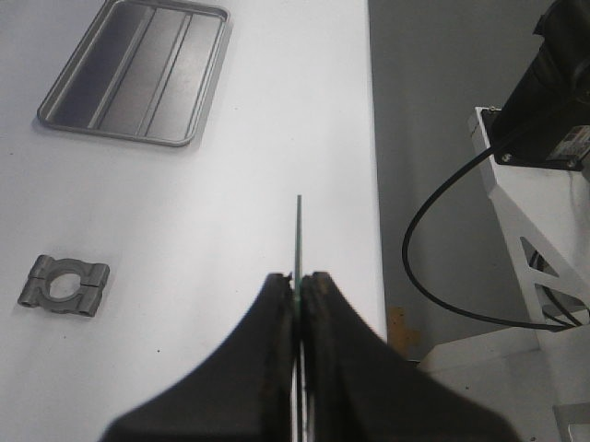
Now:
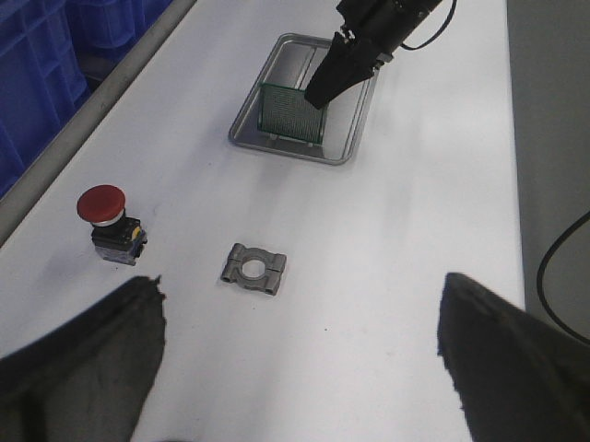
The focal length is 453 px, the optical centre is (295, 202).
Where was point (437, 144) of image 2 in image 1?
[293, 118]
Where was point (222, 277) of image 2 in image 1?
[20, 302]
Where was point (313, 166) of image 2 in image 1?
[150, 149]
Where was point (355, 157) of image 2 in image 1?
[201, 137]
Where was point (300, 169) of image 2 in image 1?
[133, 155]
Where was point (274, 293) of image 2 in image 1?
[91, 314]
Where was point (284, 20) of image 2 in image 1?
out of view
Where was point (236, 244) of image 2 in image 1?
[40, 256]
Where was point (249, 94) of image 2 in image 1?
[67, 63]
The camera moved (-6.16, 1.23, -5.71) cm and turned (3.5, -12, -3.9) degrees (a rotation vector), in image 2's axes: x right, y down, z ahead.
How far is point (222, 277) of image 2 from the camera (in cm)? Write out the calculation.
Match in image 1: (20, 302)
Lens distortion: small
Corrected for the turn = (20, 302) rotated by (-3.5, 12, 3.9) degrees = (128, 306)
Parallax in x = 128 - 222 = -94 px
Pixels from centre = 128 - 295 = -167 px
Depth = (focal length * move right - pixels from centre * move ahead) / parallax = (453 * (-6.16) - (-167) * (-5.71)) / (-94) = (-2790.48 - 953.57) / (-94) = -3744.05 / (-94) = 39.8 cm
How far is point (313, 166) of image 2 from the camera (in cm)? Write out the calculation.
Match in image 1: (150, 149)
Lens distortion: small
Corrected for the turn = (150, 149) rotated by (-3.5, 12, 3.9) degrees = (253, 172)
Parallax in x = 253 - 313 = -60 px
Pixels from centre = 253 - 295 = -42 px
Depth = (focal length * move right - pixels from centre * move ahead) / parallax = (453 * (-6.16) - (-42) * (-5.71)) / (-60) = (-2790.48 - 239.82) / (-60) = -3030.3 / (-60) = 50.5 cm
